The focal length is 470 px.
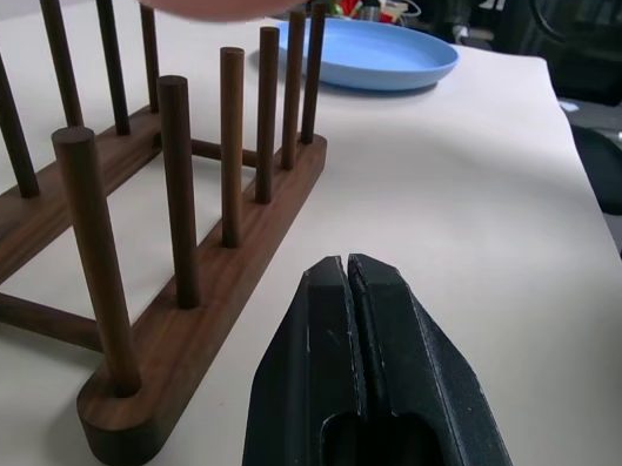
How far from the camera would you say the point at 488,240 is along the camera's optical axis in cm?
25.7

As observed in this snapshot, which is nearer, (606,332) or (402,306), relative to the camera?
(402,306)

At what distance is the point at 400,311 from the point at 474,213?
22.0 centimetres

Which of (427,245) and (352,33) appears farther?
(352,33)

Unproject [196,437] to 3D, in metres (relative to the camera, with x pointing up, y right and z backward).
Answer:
(-0.065, -0.036, -0.147)

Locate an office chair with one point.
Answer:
(596, 18)

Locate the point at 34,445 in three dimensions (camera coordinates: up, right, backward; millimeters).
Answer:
(-65, -84, -138)

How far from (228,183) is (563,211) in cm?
22.2

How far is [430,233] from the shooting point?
25.6cm

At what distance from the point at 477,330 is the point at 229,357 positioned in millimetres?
105

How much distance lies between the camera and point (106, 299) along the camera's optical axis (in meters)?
0.116

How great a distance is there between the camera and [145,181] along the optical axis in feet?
0.883

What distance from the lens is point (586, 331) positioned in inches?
8.14

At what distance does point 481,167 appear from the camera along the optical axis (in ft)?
1.084

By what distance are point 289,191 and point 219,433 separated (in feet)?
0.424

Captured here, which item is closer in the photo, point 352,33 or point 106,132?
point 106,132

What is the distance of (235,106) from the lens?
6.35 inches

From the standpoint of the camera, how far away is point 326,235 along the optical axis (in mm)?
244
